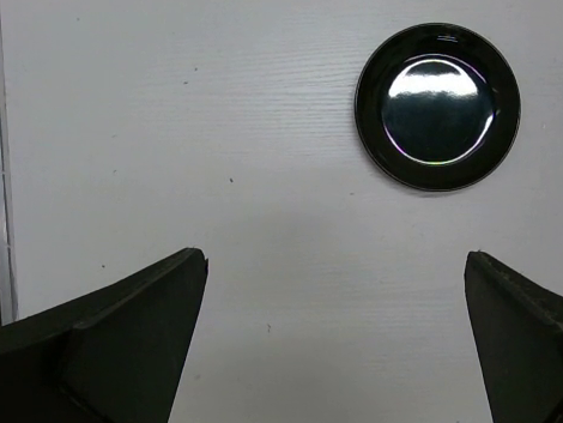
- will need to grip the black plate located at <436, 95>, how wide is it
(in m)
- 0.15 m
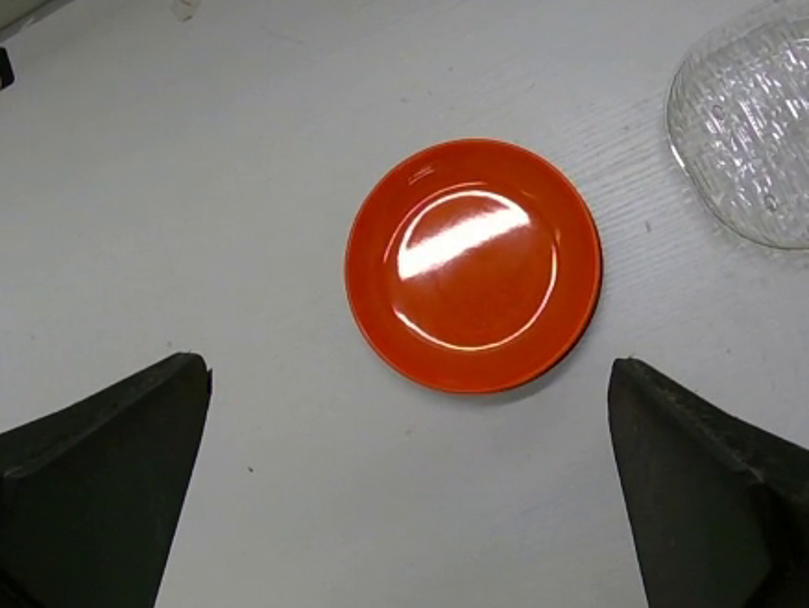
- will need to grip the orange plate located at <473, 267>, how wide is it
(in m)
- 0.15 m
